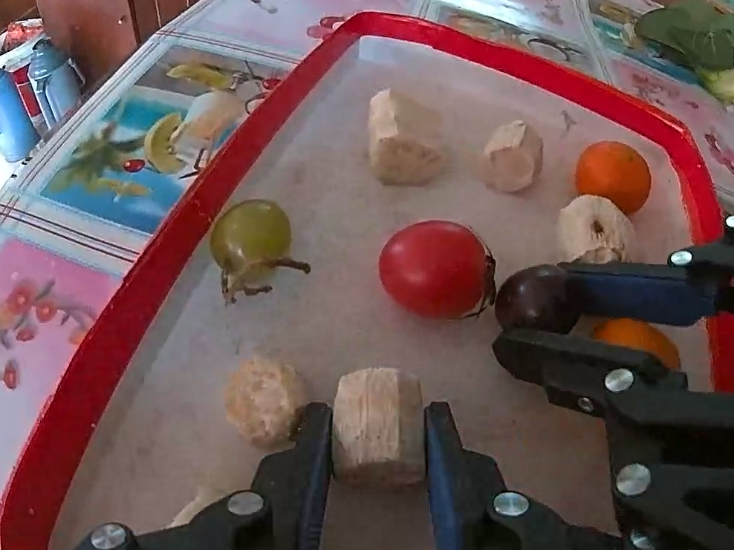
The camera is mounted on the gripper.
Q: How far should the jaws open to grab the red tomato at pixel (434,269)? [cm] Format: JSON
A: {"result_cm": 3.6}
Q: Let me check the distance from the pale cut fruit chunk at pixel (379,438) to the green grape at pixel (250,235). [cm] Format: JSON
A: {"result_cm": 7.2}
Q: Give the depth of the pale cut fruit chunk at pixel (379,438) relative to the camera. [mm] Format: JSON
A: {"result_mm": 104}
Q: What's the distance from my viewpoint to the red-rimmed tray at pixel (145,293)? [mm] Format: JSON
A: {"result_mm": 122}
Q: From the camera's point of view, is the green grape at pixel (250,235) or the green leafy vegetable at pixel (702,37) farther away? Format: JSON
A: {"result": "green leafy vegetable"}
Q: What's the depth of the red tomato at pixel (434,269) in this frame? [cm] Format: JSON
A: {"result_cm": 13.1}
